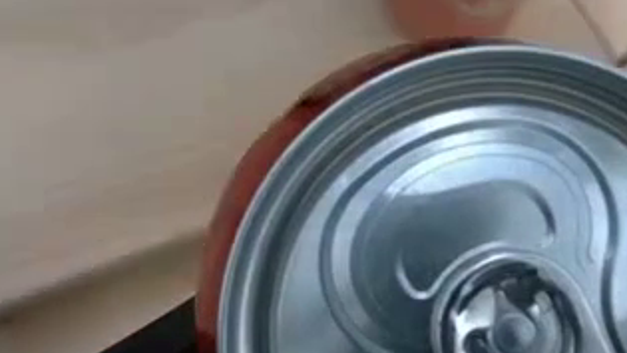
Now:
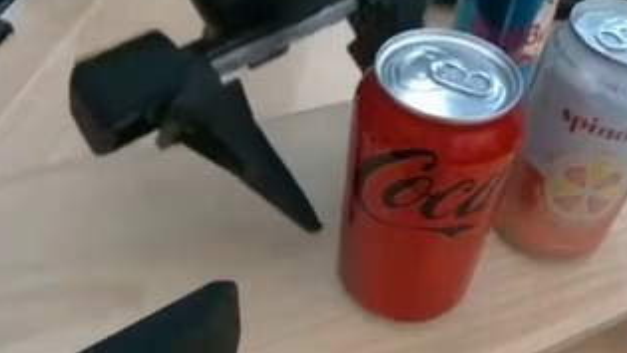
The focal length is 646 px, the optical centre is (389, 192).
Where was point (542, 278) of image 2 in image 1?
hidden
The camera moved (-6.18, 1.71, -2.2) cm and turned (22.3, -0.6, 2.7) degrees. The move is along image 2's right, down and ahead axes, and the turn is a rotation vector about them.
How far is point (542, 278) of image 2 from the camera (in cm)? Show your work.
In image 1: hidden, so can't triangulate
Depth ~ 33.8 cm
